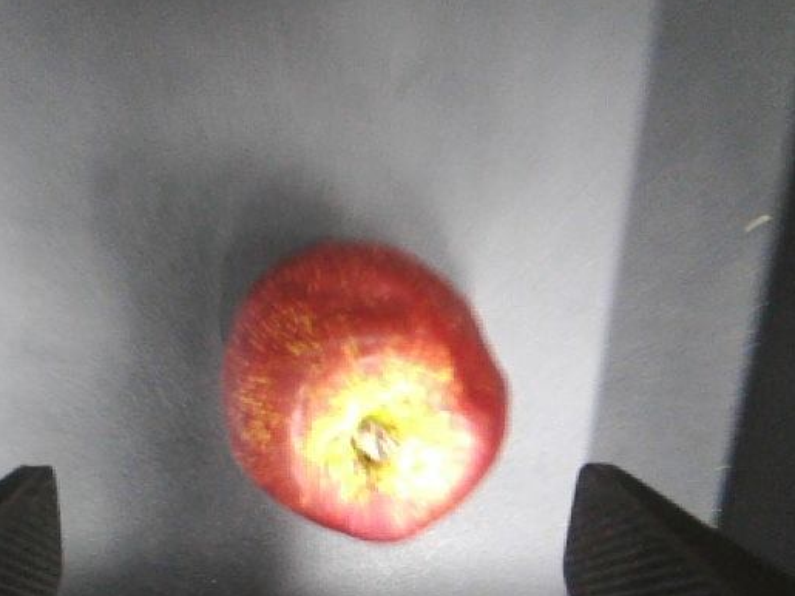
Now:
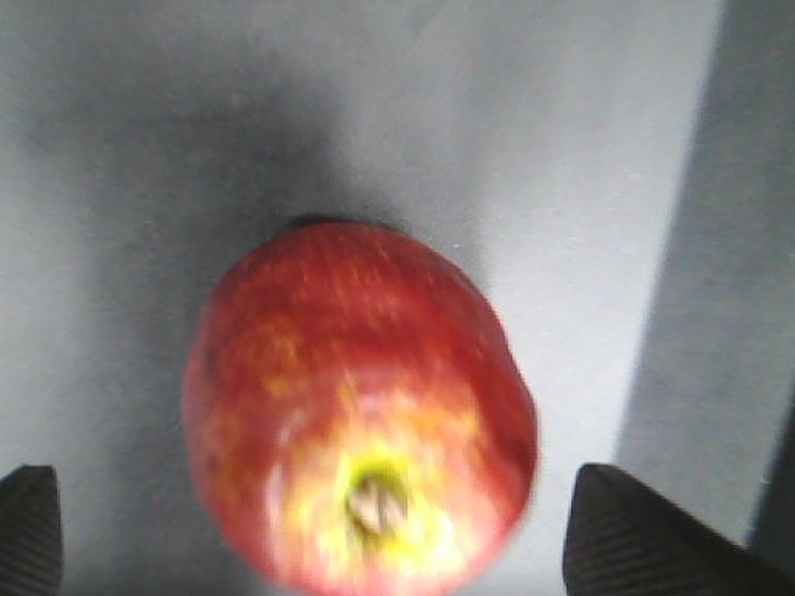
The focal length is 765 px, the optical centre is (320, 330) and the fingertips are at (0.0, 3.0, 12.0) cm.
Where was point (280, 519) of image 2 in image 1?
[301, 452]
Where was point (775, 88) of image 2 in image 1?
[703, 126]
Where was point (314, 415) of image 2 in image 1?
[326, 370]
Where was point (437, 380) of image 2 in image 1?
[420, 342]
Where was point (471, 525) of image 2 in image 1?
[452, 457]
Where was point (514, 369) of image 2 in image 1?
[485, 347]
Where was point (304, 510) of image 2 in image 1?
[320, 443]
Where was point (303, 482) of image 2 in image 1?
[318, 422]
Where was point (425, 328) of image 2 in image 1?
[411, 306]
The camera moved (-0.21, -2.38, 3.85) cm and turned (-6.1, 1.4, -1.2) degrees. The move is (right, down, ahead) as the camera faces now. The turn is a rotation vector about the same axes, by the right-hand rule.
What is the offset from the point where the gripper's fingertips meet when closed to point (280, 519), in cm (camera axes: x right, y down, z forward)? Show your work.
Same point in image 1: (301, 452)
Lens distortion: small
Corrected for the turn = (301, 452) rotated by (6.1, -1.4, 1.2) degrees = (281, 369)
Shift in y = 369 - 519 = -150 px
Pixels from centre = 369 - 330 = 39 px
Depth = (focal length * move down - pixels from centre * move ahead) / shift = (765 * (-2.38) - 39 * 3.85) / (-150) = (-1820.7 - 150.15) / (-150) = -1970.85 / (-150) = 13.1 cm
Right of the camera = (x - centre x) * depth / focal length = (280 - 320) * 13.1 / 765 = -0.7 cm
Down from the camera = (y - centre y) * depth / focal length = (519 - 330) * 13.1 / 765 = 3.2 cm
From the fingertips = (right, down, depth) - fingertips = (-0.7, 3.2, 13.1) - (0.0, 3.0, 12.0) = (-0.7, 0.2, 1.1) cm
Is that point where the fingertips would close? maybe
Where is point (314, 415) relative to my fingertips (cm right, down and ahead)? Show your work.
Same point in image 1: (326, 370)
Lens distortion: small
Corrected for the turn = (326, 370) rotated by (6.1, -1.4, 1.2) degrees = (307, 288)
Shift in y = 288 - 415 = -127 px
Pixels from centre = 288 - 330 = -42 px
Depth = (focal length * move down - pixels from centre * move ahead) / shift = (765 * (-2.38) - (-42) * 3.85) / (-127) = (-1820.7 - (-161.7)) / (-127) = -1659 / (-127) = 13.1 cm
Right of the camera = (x - centre x) * depth / focal length = (314 - 320) * 13.1 / 765 = -0.1 cm
Down from the camera = (y - centre y) * depth / focal length = (415 - 330) * 13.1 / 765 = 1.5 cm
From the fingertips = (right, down, depth) - fingertips = (-0.1, 1.5, 13.1) - (0.0, 3.0, 12.0) = (-0.1, -1.5, 1.1) cm
Is that point where the fingertips would close? no
